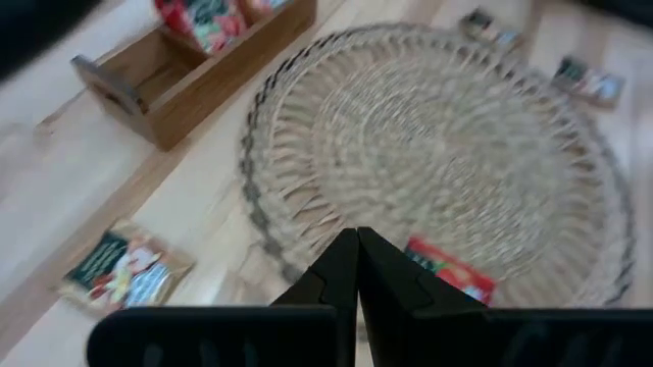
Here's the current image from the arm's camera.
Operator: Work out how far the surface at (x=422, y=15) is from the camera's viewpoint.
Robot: The depth is 0.424 metres.
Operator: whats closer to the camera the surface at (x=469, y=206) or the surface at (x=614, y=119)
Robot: The surface at (x=469, y=206) is nearer.
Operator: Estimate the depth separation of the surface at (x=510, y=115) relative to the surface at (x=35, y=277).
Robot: Something like 0.113 metres.
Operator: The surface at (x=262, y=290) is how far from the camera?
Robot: It's about 0.247 metres away.
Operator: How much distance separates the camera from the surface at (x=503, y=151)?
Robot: That's 0.325 metres.
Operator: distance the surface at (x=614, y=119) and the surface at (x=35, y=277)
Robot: That's roughly 0.564 metres.
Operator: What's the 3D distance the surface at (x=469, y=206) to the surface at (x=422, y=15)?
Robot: roughly 0.272 metres
